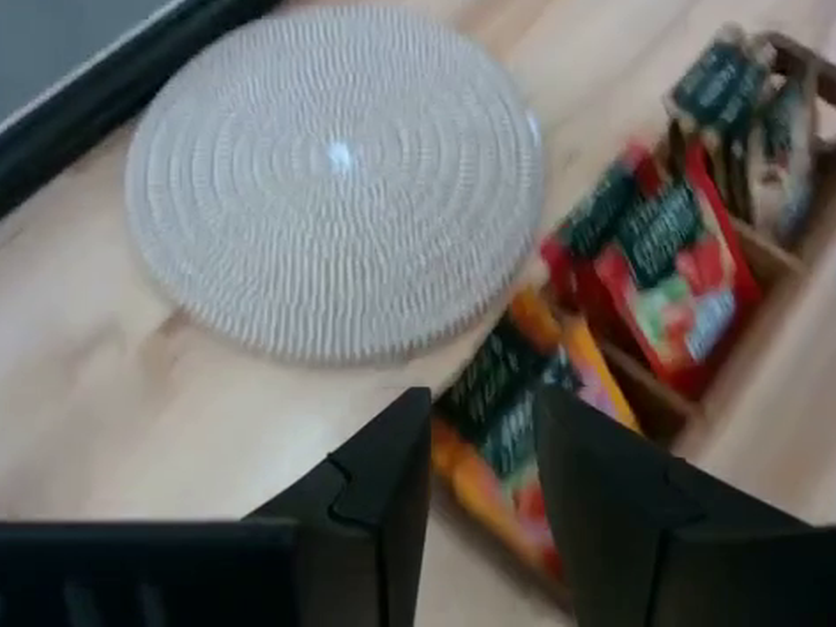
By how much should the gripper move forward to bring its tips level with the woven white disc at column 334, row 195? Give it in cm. approximately 17.1 cm
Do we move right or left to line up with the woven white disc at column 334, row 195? left
